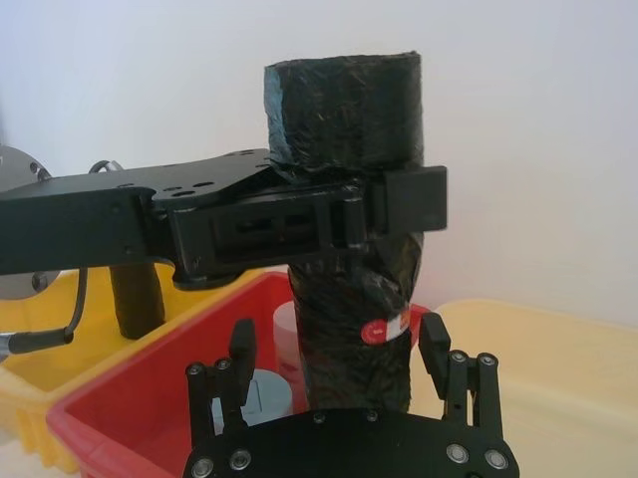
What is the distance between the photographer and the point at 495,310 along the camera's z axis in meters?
0.34

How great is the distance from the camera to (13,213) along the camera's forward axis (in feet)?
0.42

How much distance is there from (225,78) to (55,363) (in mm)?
366

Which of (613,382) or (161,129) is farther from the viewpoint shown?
(161,129)

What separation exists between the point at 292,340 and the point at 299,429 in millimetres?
186

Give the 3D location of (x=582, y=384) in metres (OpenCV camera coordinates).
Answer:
(0.222, 0.124, 0.328)

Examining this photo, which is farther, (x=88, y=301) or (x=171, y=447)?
(x=88, y=301)

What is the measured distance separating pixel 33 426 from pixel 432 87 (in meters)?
0.41

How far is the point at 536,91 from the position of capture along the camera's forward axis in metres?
0.32

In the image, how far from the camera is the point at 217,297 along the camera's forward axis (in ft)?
1.24

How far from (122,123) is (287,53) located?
0.32 meters

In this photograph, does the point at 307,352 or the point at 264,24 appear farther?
the point at 264,24

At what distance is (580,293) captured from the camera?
1.146 ft

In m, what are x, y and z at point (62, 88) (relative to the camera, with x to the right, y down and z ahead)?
(-0.424, -0.248, 0.636)

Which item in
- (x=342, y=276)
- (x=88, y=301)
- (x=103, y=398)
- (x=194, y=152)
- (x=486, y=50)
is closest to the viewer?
(x=342, y=276)

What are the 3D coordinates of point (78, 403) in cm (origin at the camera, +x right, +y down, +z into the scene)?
(-15.2, 10.3, 24.3)

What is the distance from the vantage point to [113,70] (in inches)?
22.08

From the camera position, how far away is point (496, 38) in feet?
1.05

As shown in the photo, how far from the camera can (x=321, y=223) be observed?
0.360 ft

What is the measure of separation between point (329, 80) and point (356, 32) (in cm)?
31.8

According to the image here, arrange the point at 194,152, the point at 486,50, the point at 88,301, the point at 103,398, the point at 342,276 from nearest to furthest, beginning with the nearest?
the point at 342,276 → the point at 103,398 → the point at 486,50 → the point at 88,301 → the point at 194,152

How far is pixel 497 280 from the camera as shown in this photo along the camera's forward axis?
38.3 cm

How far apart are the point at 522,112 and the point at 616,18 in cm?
8.1
